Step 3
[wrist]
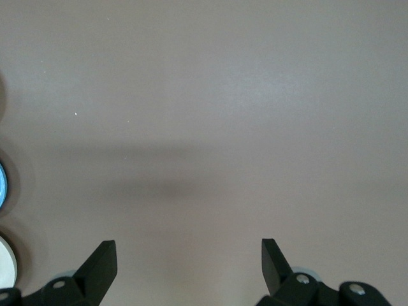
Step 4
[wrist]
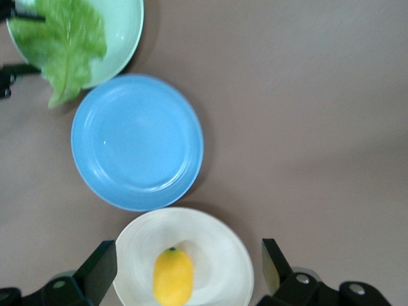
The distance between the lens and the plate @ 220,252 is 0.385 m.
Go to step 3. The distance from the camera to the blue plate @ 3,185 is 0.557 m.
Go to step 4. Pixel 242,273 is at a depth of 0.372 m.
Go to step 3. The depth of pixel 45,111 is 0.545 m.
